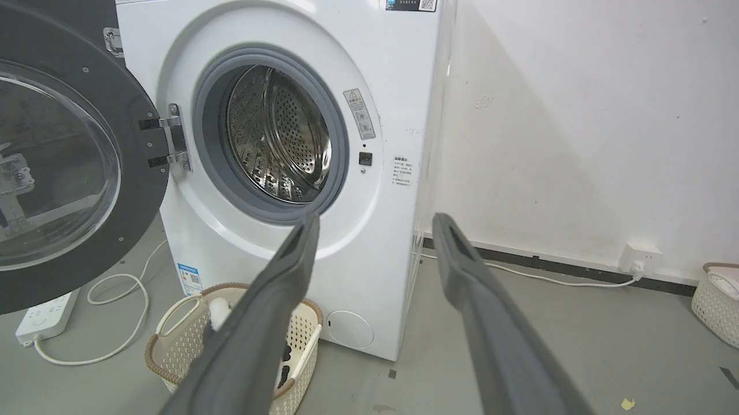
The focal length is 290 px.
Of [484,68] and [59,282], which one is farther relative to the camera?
[484,68]

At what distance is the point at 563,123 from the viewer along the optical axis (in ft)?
2.652

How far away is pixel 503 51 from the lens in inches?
30.83

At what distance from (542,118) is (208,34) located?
33.69 inches

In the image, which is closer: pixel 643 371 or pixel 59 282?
pixel 59 282

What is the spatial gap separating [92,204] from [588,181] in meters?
1.200

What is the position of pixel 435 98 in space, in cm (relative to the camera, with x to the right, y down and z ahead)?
(10.4, -16.4, 43.7)

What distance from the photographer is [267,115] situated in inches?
30.09

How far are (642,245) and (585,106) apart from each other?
492 millimetres

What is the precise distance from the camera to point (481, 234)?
1.012 m

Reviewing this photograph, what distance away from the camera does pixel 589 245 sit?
91.7cm

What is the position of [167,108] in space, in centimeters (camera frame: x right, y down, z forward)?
(-41.1, -19.7, 57.1)

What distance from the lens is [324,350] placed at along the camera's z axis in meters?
0.675

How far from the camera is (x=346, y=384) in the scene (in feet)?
1.989

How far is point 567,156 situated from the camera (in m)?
0.837

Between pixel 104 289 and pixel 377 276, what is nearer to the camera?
pixel 377 276

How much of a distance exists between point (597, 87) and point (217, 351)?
3.327 ft
